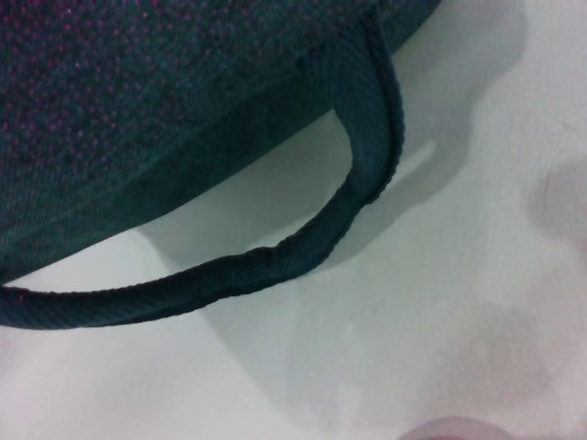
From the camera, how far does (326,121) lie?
0.25m

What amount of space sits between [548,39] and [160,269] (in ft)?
0.63

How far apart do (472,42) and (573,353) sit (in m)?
0.13

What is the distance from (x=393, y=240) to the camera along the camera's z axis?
22.4 cm

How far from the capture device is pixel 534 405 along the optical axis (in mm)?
198

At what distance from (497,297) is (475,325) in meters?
0.01

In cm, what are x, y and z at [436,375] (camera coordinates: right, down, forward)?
(5.0, 5.7, 20.5)

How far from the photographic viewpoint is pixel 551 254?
0.21 m

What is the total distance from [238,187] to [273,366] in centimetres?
8.1

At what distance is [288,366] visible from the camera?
0.22m

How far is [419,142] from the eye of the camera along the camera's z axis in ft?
0.77

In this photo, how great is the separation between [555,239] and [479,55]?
8.5 centimetres

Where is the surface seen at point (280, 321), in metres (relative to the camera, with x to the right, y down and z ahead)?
(-0.008, 0.041, 0.227)

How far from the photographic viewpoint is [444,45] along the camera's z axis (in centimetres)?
24.5

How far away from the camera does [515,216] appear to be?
215mm

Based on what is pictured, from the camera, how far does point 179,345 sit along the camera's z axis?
23.6 cm

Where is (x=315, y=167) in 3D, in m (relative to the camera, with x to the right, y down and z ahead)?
(0.007, -0.024, 0.246)

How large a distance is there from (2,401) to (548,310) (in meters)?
0.23
